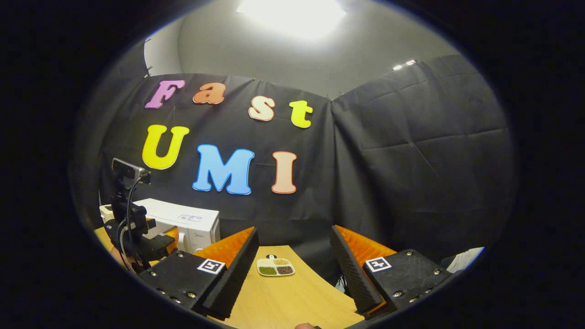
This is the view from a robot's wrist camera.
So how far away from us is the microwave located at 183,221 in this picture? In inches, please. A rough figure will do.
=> 15 inches.
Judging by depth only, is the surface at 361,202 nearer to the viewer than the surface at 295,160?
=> Yes.
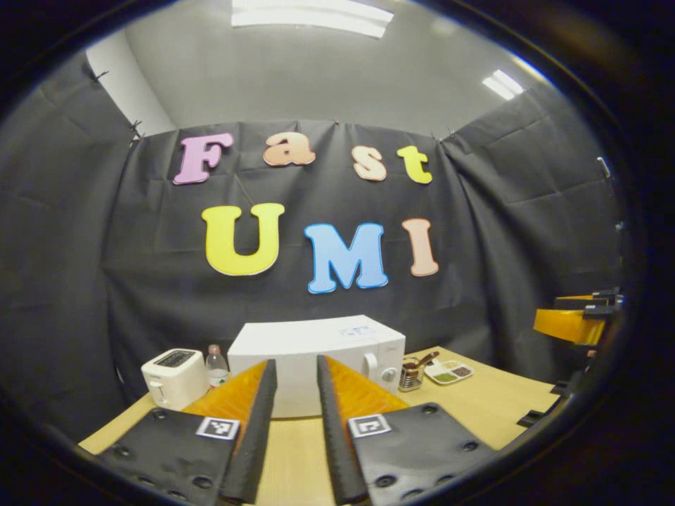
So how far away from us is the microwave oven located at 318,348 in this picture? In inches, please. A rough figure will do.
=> 18 inches.
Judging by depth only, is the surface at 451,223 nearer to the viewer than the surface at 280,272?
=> No.
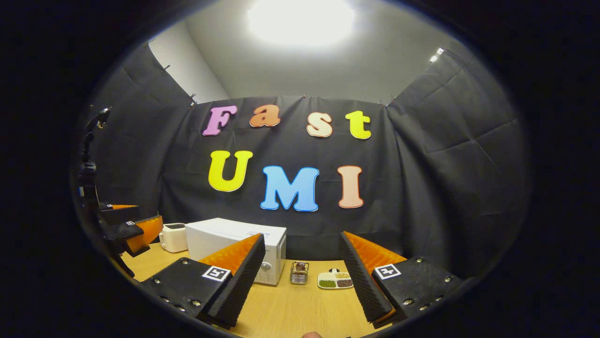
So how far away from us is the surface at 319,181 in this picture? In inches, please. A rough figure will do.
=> 36 inches.
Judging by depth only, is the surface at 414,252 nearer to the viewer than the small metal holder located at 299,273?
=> No.
